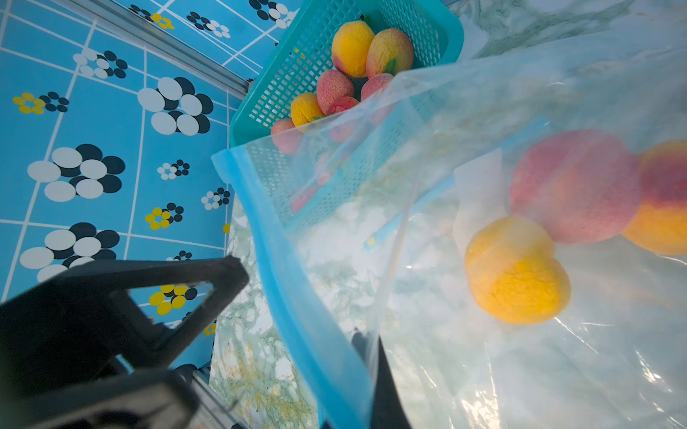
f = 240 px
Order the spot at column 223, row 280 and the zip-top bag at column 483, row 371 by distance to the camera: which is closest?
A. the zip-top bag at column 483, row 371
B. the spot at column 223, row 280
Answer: B. the spot at column 223, row 280
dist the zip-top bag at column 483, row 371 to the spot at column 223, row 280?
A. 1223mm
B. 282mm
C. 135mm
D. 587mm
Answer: B. 282mm
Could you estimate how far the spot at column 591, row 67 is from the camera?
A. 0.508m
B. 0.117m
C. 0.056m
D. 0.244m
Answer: D. 0.244m
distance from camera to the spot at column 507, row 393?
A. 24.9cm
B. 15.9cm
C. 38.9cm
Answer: A. 24.9cm
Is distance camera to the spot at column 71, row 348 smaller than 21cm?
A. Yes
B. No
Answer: A. Yes
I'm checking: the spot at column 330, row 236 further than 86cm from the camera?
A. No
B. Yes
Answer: A. No
